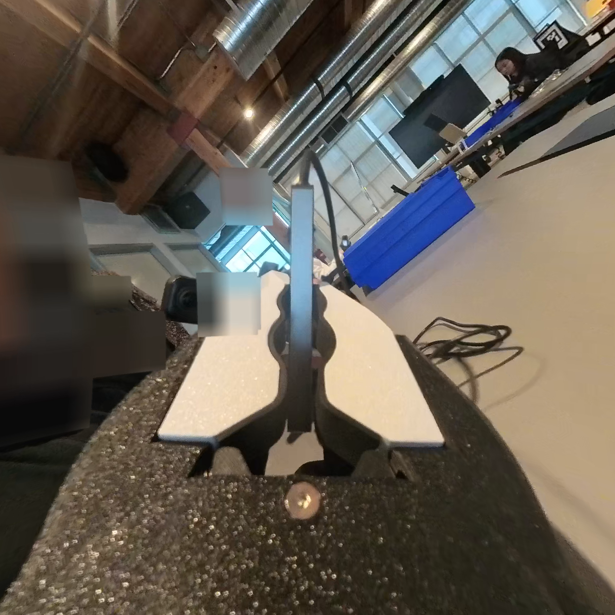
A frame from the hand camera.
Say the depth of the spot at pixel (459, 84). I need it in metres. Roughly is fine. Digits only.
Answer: 4.7
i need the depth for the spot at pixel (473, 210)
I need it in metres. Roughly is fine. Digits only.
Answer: 0.6
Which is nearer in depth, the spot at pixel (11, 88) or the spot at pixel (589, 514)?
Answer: spot at pixel (589, 514)
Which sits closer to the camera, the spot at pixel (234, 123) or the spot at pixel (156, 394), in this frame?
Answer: spot at pixel (156, 394)
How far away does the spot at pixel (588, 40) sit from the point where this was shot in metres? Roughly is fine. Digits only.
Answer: 3.8
